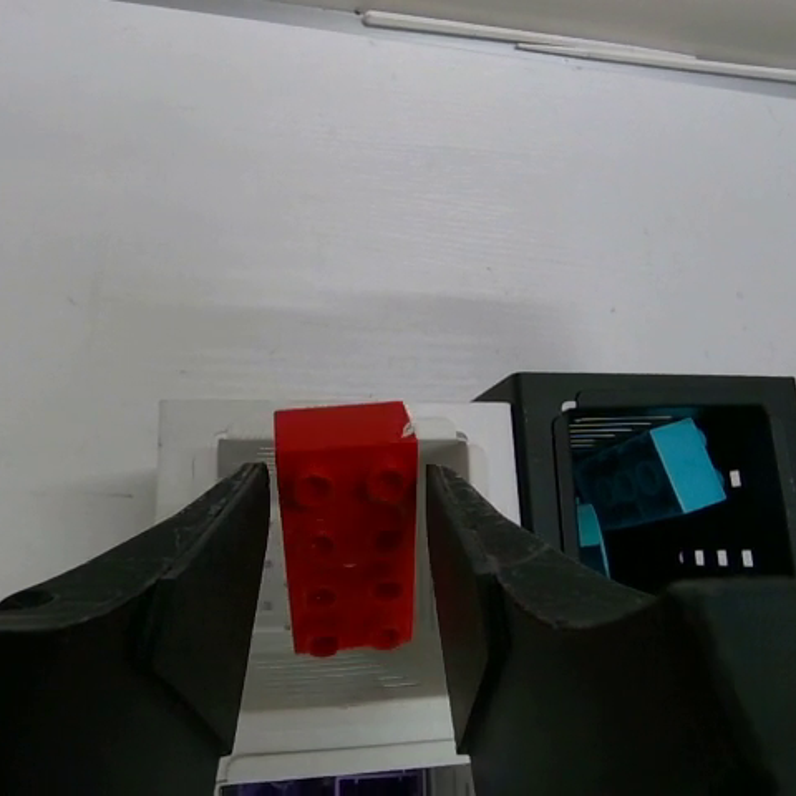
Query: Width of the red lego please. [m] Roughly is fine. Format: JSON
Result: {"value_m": 0.03}
